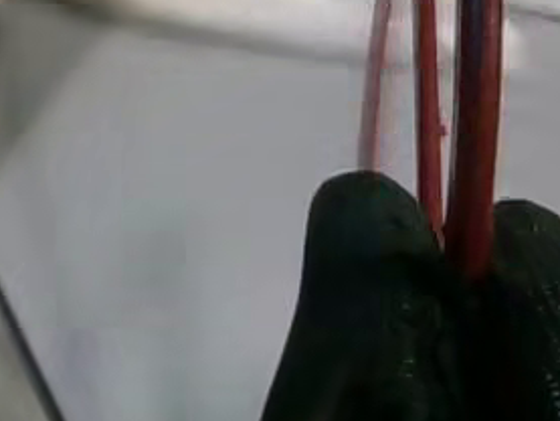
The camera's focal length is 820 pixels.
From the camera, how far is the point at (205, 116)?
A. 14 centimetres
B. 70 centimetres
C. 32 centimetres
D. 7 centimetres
C
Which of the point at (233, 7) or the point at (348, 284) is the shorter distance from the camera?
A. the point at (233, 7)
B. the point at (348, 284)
B
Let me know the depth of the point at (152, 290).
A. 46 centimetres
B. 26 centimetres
B
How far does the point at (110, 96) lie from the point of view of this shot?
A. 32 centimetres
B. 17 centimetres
A
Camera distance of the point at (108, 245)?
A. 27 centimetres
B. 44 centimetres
A
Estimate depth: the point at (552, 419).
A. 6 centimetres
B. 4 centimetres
A
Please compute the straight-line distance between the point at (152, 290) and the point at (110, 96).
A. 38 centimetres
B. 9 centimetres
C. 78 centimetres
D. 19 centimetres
B
